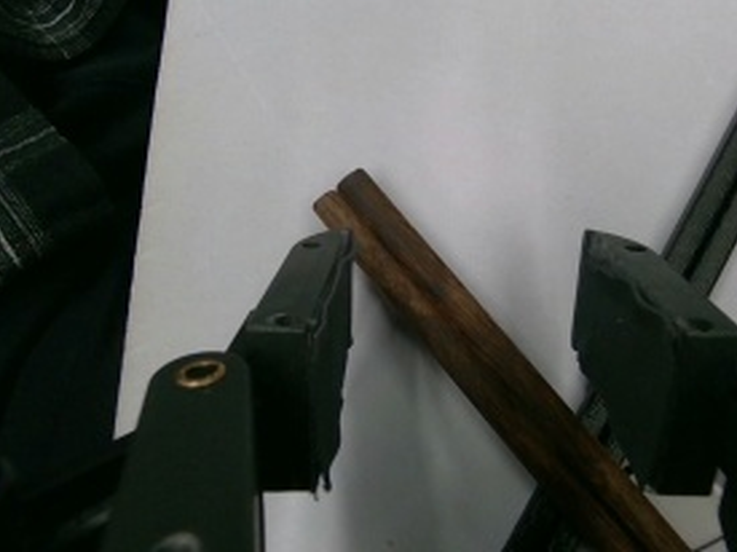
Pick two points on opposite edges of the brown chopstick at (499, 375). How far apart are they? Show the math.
Actual span ≈ 1.2 cm
Endpoints: (473, 398), (522, 356)
Span in the image = √((522 - 473)² + (398 - 356)²) = 65 px
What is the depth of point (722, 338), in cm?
6.3
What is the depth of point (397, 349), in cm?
11.3
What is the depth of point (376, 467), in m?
0.106
